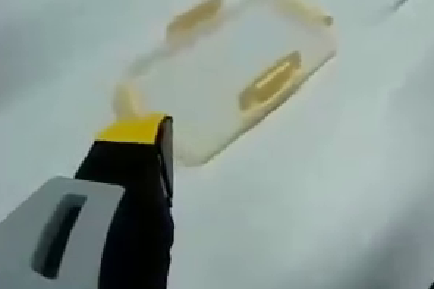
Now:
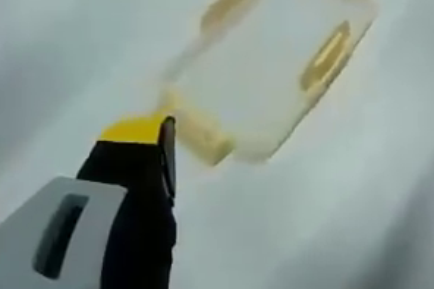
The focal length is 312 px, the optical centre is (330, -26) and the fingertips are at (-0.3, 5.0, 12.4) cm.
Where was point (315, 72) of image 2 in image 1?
[256, 95]
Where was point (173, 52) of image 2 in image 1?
[140, 53]
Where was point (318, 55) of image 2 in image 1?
[261, 79]
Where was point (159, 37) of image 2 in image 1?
[130, 37]
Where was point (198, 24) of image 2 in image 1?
[164, 30]
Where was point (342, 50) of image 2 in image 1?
[289, 79]
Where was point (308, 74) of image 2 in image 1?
[247, 95]
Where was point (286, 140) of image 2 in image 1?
[220, 152]
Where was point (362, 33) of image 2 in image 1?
[318, 65]
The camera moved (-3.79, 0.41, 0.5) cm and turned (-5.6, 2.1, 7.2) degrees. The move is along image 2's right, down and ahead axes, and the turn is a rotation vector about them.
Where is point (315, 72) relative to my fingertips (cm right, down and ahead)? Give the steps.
Match in image 1: (256, 95)
Lens distortion: too large to triangulate
Depth by eye ≈ 19.7 cm
Right of the camera ≈ -1.0 cm
Down from the camera ≈ 6.4 cm
Offset = (right, down, depth) - fingertips = (-1.0, 6.4, 19.7) - (-0.3, 5.0, 12.4) = (-0.7, 1.4, 7.3) cm
Between the fingers? no
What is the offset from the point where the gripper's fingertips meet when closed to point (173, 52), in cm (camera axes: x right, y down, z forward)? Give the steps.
Match in image 1: (140, 53)
Lens distortion: too large to triangulate
Depth by eye ≈ 23.2 cm
Right of the camera ≈ -13.2 cm
Down from the camera ≈ 6.5 cm
Offset = (right, down, depth) - fingertips = (-13.2, 6.5, 23.2) - (-0.3, 5.0, 12.4) = (-12.9, 1.5, 10.8) cm
Between the fingers? no
